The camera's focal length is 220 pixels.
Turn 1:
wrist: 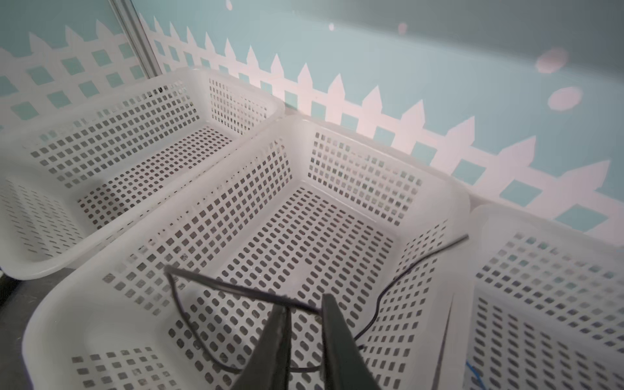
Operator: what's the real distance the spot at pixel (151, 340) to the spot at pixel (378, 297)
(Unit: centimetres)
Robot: 25.3 centimeters
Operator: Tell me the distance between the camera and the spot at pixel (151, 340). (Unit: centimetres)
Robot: 22.8 centimeters
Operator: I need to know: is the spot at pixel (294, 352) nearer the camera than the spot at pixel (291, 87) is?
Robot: yes
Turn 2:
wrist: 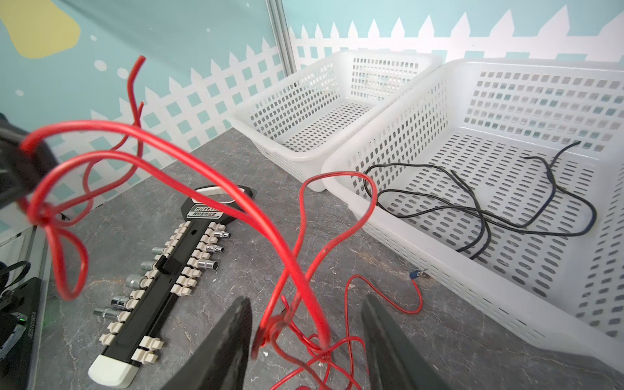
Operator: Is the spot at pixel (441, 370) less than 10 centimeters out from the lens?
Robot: no
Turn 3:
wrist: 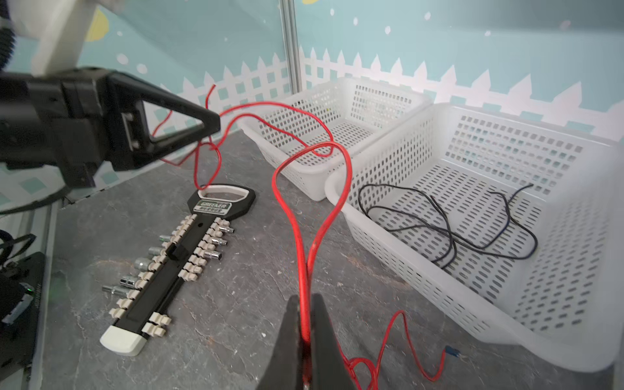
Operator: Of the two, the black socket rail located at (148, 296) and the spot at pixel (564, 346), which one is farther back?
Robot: the black socket rail located at (148, 296)
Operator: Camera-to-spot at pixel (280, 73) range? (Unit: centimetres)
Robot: 77.8 centimeters
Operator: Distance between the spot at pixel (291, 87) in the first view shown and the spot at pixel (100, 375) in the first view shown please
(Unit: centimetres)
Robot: 39.1 centimeters
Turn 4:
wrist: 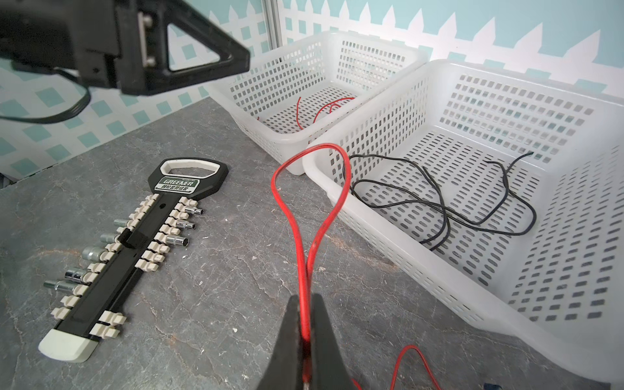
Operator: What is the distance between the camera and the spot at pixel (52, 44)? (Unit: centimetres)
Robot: 13.9 centimeters
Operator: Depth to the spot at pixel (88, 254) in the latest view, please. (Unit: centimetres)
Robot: 28.6 centimeters
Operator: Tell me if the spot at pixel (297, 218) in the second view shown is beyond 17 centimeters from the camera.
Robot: yes
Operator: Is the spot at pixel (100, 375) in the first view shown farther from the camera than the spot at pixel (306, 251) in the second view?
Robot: no
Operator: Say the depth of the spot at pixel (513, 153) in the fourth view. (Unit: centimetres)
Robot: 34.8 centimeters
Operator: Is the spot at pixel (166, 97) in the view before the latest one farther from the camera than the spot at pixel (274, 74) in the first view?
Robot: no
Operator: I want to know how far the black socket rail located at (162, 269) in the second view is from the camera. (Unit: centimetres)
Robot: 30.3 centimeters
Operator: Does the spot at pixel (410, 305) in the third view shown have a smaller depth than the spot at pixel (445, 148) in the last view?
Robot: yes
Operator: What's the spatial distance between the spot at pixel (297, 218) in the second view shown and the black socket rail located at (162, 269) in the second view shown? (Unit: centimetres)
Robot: 19.9 centimeters
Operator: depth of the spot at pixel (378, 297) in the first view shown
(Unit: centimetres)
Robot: 26.6 centimeters
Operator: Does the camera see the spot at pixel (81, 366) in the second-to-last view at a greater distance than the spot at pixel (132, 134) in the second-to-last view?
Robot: yes
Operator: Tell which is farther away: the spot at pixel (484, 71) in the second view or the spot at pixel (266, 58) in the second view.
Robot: the spot at pixel (266, 58) in the second view
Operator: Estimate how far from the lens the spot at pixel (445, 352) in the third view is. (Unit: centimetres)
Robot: 23.7 centimeters
